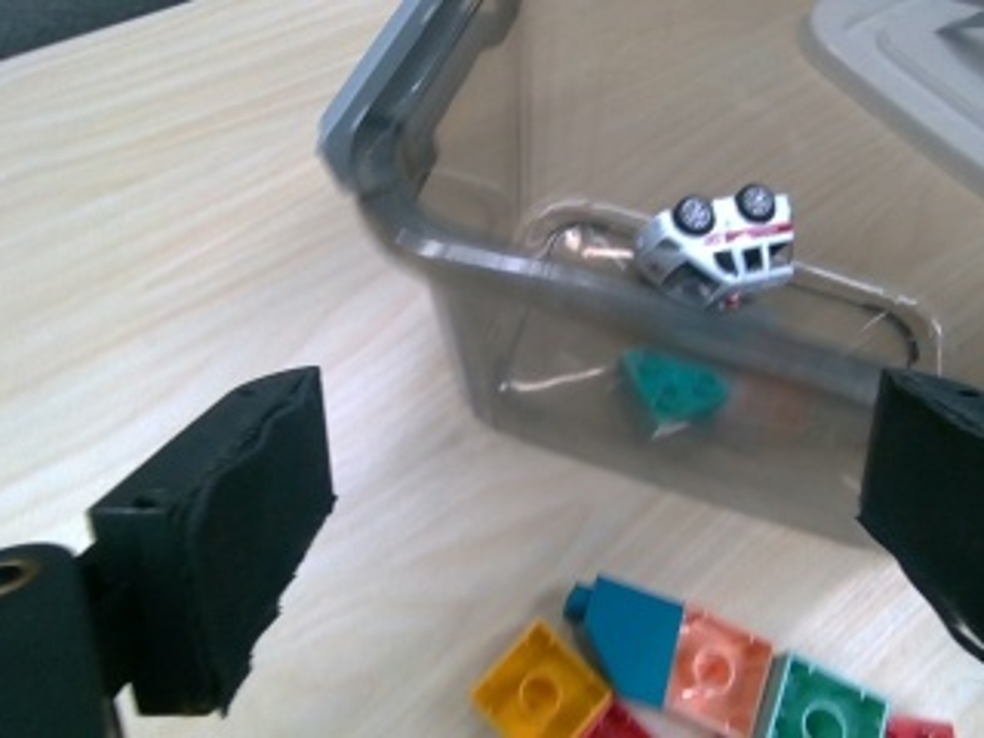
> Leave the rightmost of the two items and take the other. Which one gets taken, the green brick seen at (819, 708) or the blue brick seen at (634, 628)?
The blue brick
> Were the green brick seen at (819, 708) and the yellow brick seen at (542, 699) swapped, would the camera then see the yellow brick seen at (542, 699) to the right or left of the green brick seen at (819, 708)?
Right
